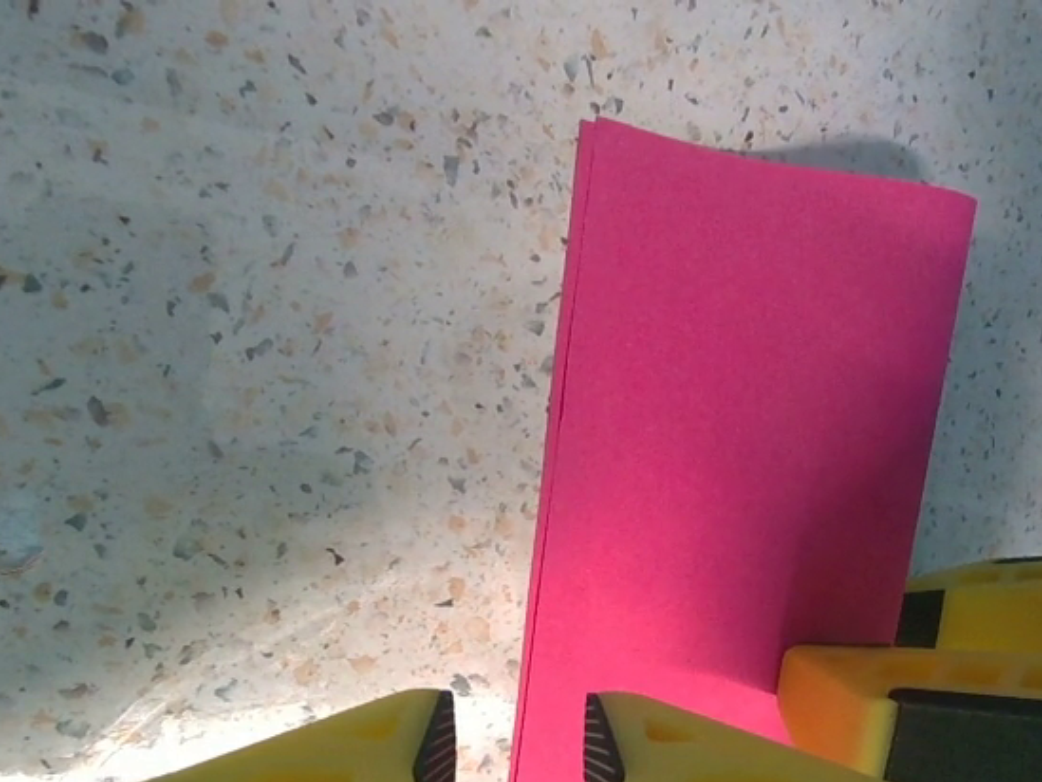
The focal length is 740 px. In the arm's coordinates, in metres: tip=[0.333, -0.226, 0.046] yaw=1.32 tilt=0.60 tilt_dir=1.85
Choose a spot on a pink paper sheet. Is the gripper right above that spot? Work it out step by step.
Pink paper sheet: at (752, 333)
Spot straight below the gripper: (412, 626)
Offset right in the image ≈ 0.068 m
Offset up in the image ≈ 0.047 m
Image right, in the arm's axes = (cos(yaw), sin(yaw)) = (cos(1.32), sin(1.32)) = (0.248, 0.969)
Image up, in the arm's axes = (-sin(yaw), cos(yaw)) = (-0.969, 0.248)
Move = offset right × image right + offset up × image up = 0.068 × (0.248, 0.969) + 0.047 × (-0.969, 0.248) = (-0.029, 0.078) m
New position = tip + move = (0.333, -0.226) + (-0.029, 0.078) = (0.304, -0.148) m
Distance to move = √((-0.029)² + 0.078²) = 0.083 m
Lined up (within 0.02 m)? 0.083 ≥ 0.02, so no
